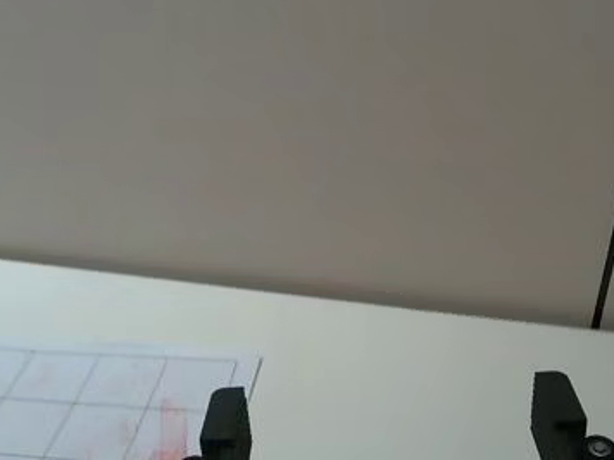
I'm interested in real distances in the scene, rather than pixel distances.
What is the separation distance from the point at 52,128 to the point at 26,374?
0.441 ft

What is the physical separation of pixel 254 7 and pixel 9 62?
0.144 metres

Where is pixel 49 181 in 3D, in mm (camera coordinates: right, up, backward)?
(-150, 28, -413)

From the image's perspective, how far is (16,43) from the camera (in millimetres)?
363

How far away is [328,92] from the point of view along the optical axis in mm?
329

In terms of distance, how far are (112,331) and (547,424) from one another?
288 mm

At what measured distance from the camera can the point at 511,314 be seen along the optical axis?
1.246 feet

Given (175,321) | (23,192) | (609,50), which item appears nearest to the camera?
(609,50)

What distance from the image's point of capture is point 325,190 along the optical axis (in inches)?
14.33

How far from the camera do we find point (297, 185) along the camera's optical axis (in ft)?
1.205

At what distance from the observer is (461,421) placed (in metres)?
0.327

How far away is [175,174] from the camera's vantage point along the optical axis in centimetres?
38.6

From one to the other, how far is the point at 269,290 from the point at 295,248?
0.126ft

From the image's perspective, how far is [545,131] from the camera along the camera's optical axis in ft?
1.014

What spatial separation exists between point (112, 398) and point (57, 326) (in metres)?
0.068

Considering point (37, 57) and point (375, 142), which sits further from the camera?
point (37, 57)

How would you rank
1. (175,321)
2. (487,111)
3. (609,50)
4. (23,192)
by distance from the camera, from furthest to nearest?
1. (23,192)
2. (175,321)
3. (487,111)
4. (609,50)

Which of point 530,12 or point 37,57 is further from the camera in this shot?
point 37,57

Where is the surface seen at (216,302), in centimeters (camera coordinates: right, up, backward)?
(-5.2, -4.2, -40.5)

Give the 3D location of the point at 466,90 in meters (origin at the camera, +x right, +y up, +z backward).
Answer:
(0.074, 0.065, -0.308)

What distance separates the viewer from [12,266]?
44.4cm

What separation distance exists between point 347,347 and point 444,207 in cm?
9.2

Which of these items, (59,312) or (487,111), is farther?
(59,312)
